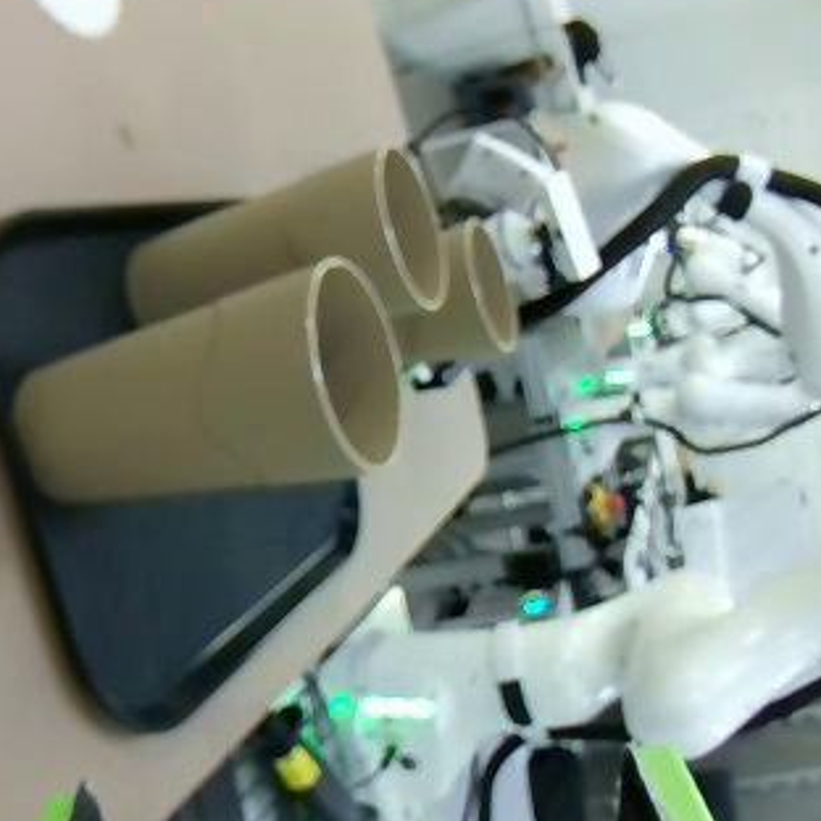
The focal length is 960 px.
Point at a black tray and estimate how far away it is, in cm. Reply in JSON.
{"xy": [167, 588], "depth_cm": 50.0}
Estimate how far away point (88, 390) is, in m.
0.394
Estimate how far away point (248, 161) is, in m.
0.675
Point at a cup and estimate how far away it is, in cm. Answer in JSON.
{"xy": [267, 385], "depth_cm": 34.5}
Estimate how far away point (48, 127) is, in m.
0.478
